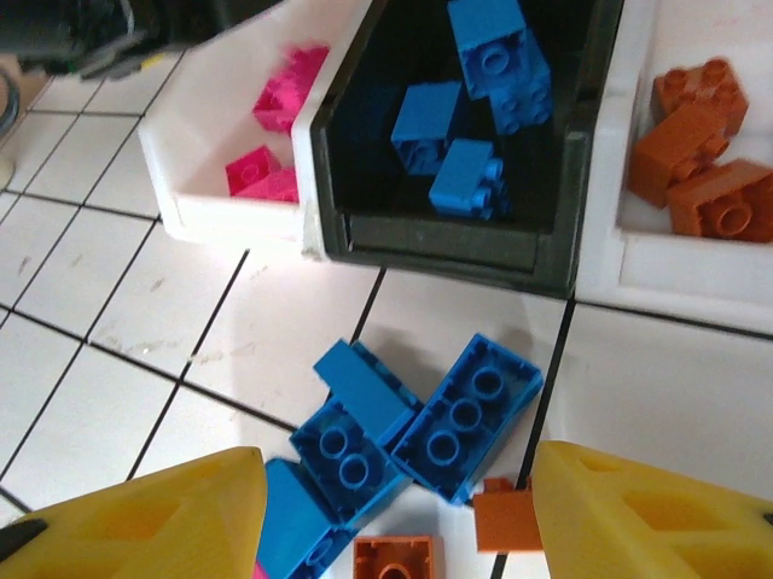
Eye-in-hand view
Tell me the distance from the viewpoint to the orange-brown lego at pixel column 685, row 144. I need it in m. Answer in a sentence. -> The range from the camera to the orange-brown lego at pixel column 685, row 144 is 0.197 metres.
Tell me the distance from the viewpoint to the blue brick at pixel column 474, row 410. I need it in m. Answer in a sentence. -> The range from the camera to the blue brick at pixel column 474, row 410 is 0.196 metres.
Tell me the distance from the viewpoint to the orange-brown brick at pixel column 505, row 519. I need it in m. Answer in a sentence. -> The range from the camera to the orange-brown brick at pixel column 505, row 519 is 0.163 metres.
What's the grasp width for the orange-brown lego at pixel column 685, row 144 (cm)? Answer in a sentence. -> The orange-brown lego at pixel column 685, row 144 measures 2.6 centimetres across.
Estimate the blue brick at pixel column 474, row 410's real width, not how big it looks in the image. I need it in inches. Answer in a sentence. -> Width-wise, the blue brick at pixel column 474, row 410 comes in at 1.3 inches.
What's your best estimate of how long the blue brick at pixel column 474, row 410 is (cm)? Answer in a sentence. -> Physically, the blue brick at pixel column 474, row 410 is about 6.4 centimetres in length.
